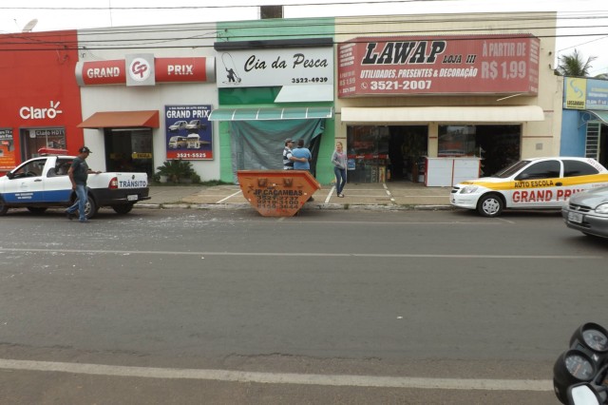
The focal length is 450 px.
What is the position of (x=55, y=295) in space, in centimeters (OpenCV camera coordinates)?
(-285, 106, 519)

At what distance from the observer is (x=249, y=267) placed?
6.32 meters

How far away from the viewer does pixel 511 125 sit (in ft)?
59.6

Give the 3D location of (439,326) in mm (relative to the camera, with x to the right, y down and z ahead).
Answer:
(1264, 1158, 4219)

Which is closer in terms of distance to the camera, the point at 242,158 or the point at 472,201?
the point at 472,201

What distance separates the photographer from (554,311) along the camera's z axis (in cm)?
454

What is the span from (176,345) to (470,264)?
4291 millimetres

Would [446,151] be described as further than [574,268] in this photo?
Yes

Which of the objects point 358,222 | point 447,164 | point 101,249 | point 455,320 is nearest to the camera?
point 455,320

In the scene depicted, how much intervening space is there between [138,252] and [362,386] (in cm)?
517

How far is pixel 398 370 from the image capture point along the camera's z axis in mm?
3439

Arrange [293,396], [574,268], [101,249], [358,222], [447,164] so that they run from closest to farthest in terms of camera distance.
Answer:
1. [293,396]
2. [574,268]
3. [101,249]
4. [358,222]
5. [447,164]

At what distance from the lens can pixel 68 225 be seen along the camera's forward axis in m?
10.3

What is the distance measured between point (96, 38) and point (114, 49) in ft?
2.99

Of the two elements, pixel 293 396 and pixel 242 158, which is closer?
pixel 293 396

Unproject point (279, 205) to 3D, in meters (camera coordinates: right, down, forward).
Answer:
(-0.62, 0.08, 11.53)

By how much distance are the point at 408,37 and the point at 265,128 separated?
635 centimetres

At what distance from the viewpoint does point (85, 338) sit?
403 cm

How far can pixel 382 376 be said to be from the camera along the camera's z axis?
11.0 feet

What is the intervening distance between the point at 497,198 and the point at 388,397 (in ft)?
30.6

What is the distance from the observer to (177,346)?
12.7ft

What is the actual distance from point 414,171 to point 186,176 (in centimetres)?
936

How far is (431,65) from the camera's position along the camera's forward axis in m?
16.6
